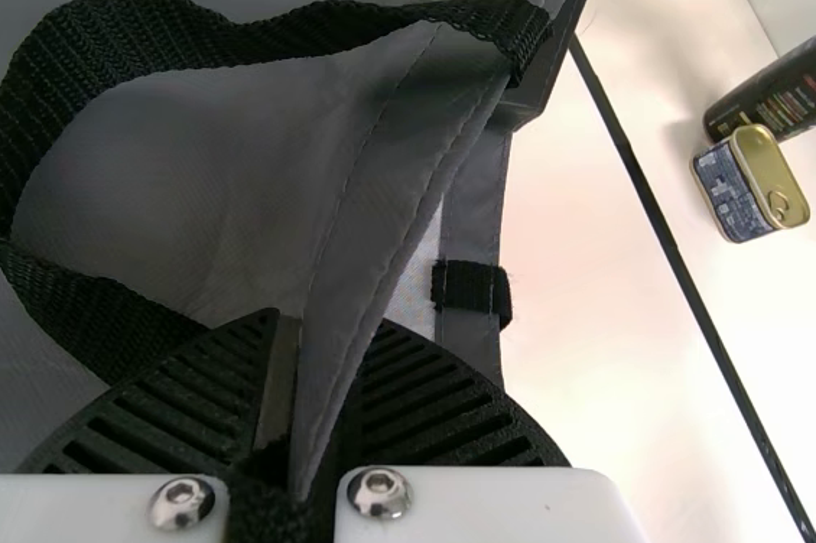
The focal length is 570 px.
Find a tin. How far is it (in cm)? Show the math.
Position in the image: (753, 194)
Edge pixels: (725, 139), (771, 231)
Size in pixels = √((771 - 725)² + (231 - 139)²) = 103 px
Real size ≈ 8.7 cm
Distance from the camera = focal length × real size / size in pixels = 570 × 8.7 / 103 = 48.1 cm
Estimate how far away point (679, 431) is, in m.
0.42
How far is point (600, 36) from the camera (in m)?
0.53
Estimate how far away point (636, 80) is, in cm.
52.9
